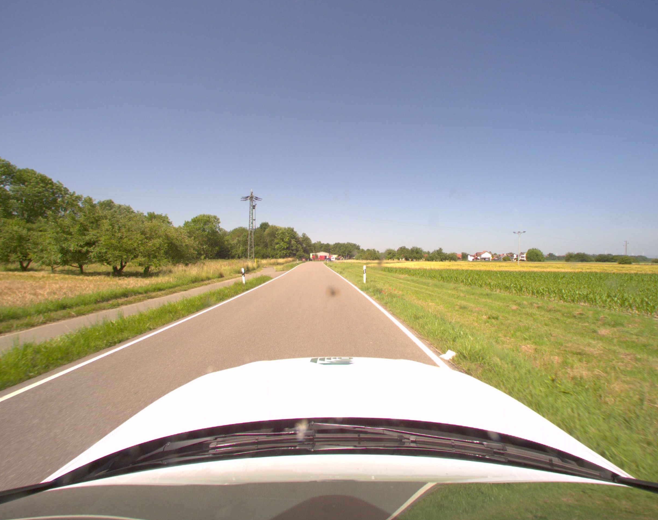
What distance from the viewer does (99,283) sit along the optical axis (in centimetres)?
1400

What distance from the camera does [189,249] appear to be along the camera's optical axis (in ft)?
77.5

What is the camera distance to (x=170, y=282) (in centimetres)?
1635

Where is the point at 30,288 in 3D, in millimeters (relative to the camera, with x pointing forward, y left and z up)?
(11346, 12890, -1189)

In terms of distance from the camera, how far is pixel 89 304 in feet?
32.3

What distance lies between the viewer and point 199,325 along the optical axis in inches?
247

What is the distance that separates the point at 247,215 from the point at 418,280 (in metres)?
33.9

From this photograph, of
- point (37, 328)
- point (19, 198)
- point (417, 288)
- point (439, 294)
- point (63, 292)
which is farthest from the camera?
point (19, 198)

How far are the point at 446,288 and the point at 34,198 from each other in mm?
64409

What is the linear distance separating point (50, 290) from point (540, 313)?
20075 mm

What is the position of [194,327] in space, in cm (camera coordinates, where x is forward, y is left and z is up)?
(614, 313, -155)

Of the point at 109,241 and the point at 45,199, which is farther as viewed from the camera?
the point at 45,199

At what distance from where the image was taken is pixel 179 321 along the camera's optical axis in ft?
22.3

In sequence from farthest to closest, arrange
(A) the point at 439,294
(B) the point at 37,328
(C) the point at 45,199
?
(C) the point at 45,199 > (A) the point at 439,294 > (B) the point at 37,328

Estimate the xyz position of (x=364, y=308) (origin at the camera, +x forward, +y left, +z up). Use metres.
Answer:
(7.97, -1.07, -1.46)

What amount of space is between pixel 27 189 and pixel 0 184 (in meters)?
4.71

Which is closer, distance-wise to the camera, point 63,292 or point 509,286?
point 63,292

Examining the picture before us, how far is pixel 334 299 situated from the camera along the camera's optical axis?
9895 millimetres

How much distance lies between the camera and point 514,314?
10449 millimetres

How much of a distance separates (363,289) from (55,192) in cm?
6265

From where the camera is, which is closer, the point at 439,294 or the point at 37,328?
the point at 37,328

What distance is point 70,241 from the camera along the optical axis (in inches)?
833

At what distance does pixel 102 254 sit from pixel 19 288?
1062 cm
